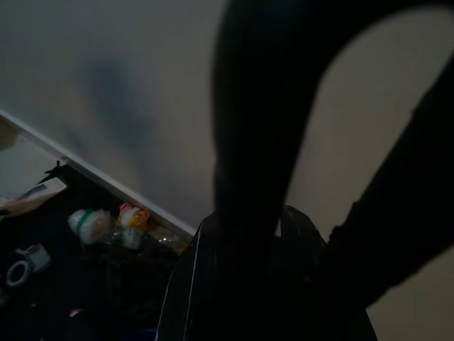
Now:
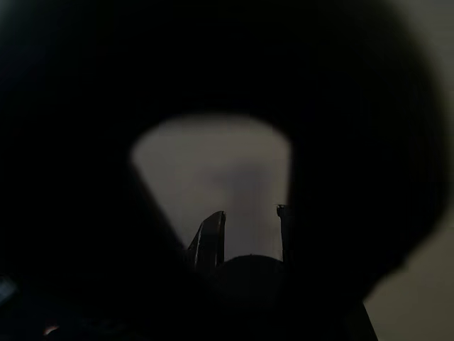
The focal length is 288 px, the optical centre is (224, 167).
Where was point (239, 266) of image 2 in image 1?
on the gripper
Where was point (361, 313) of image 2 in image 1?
on the gripper
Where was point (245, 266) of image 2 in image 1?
on the gripper
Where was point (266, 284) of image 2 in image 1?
on the gripper
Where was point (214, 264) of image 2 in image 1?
on the gripper
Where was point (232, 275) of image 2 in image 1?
on the gripper
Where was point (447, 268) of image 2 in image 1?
out of view
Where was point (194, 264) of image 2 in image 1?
on the gripper
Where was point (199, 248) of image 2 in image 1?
on the gripper
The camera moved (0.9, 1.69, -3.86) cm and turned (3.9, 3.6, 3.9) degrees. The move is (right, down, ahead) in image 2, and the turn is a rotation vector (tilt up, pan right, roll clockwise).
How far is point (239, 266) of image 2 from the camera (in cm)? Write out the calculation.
Same point in image 1: it moves with the camera, so can't triangulate
Depth by eye ≈ 8.0 cm
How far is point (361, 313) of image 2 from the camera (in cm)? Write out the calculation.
Same point in image 1: it moves with the camera, so can't triangulate
Depth by eye ≈ 7.4 cm
